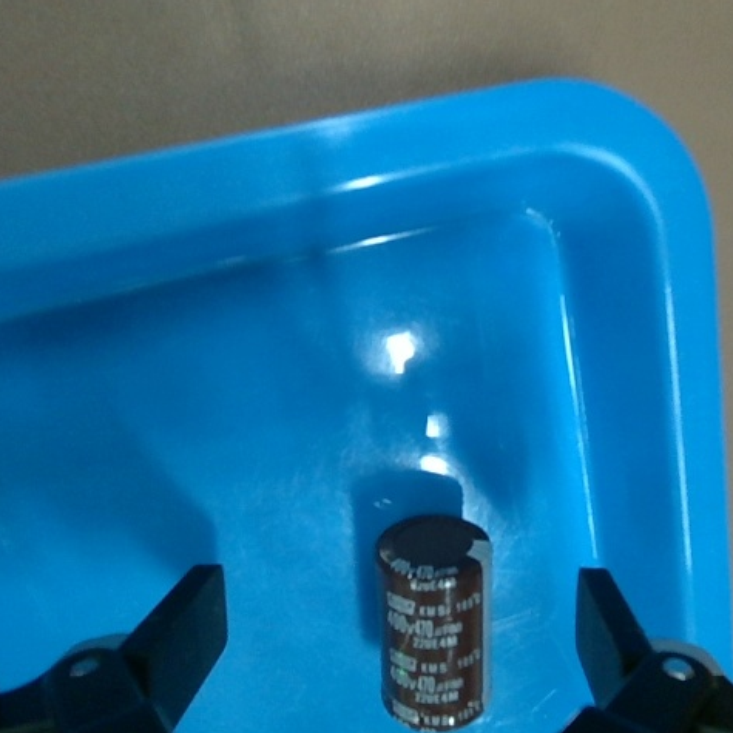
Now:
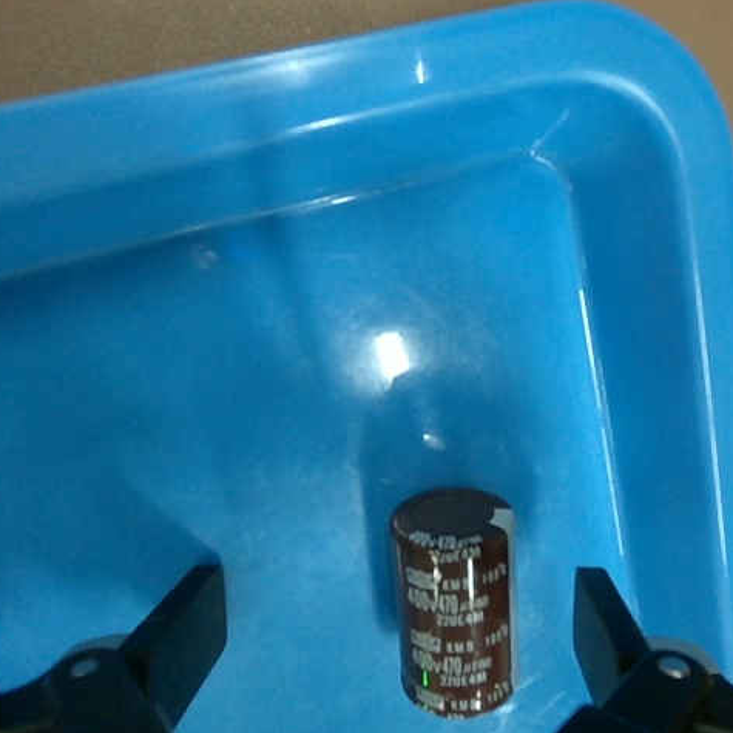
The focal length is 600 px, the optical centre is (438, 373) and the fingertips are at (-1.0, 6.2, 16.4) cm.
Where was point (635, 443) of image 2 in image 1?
[609, 463]
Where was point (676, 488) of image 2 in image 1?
[646, 505]
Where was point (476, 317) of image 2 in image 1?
[473, 347]
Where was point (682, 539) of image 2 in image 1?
[650, 546]
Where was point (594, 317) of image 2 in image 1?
[576, 349]
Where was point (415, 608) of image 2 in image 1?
[393, 629]
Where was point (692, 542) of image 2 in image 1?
[659, 549]
